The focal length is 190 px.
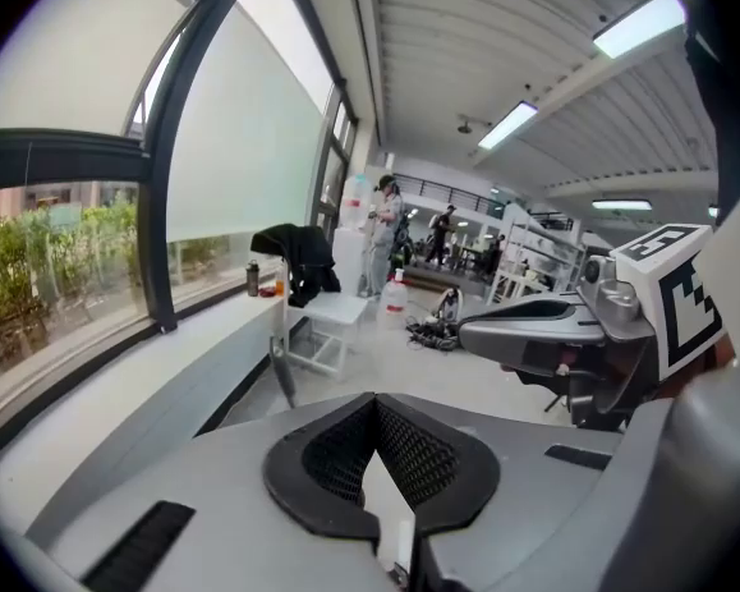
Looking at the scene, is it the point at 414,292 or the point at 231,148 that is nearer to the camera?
the point at 231,148

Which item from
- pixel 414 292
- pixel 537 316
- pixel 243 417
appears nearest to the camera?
pixel 537 316

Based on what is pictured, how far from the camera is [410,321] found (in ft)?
6.644

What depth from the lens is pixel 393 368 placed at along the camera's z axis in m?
1.318

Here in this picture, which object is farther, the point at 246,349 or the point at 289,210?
the point at 289,210

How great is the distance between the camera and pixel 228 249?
1.023 metres

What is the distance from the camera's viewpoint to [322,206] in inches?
87.87

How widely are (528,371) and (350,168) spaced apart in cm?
318.7

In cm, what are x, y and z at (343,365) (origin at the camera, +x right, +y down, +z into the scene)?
(-15.6, 40.1, 107.2)

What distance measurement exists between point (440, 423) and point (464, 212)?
20.380 feet

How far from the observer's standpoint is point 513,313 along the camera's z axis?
0.143m

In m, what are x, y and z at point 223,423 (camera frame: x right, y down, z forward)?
(-0.674, 0.583, 0.655)

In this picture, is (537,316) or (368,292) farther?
(368,292)

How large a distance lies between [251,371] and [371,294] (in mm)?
1787

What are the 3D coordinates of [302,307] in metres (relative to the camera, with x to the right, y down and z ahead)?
(-0.367, 0.062, 1.011)

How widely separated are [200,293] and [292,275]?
1.776ft

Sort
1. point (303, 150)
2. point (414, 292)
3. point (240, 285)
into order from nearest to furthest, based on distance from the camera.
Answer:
point (240, 285) → point (303, 150) → point (414, 292)

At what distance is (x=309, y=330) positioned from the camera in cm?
146.3

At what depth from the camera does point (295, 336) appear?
145.5 cm

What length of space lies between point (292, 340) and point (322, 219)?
5.824ft

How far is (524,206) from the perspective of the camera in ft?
14.590

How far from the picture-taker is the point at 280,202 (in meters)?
1.433

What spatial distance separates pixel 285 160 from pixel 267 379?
159.6cm
